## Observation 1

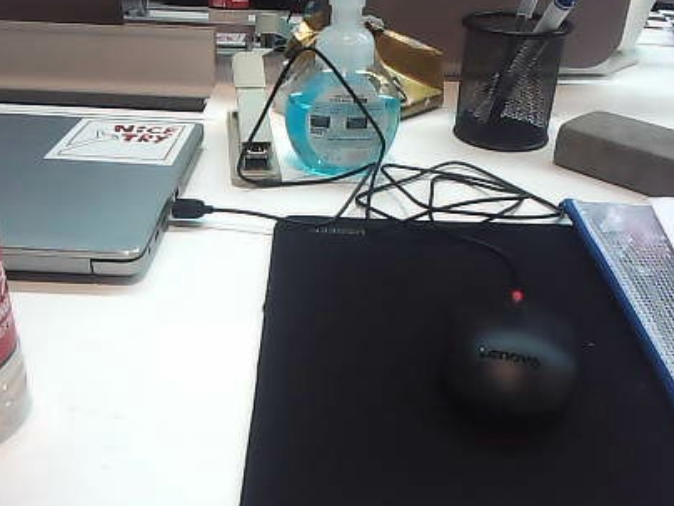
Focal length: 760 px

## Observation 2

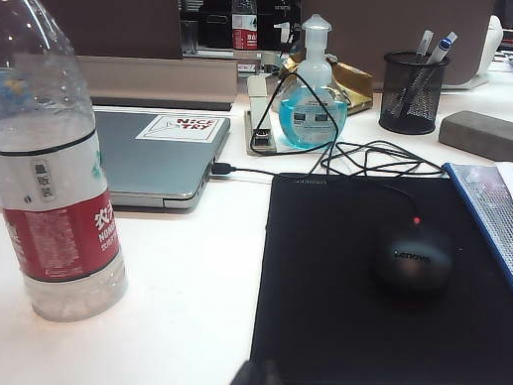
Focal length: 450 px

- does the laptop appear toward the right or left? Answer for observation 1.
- left
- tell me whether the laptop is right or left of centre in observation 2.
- left
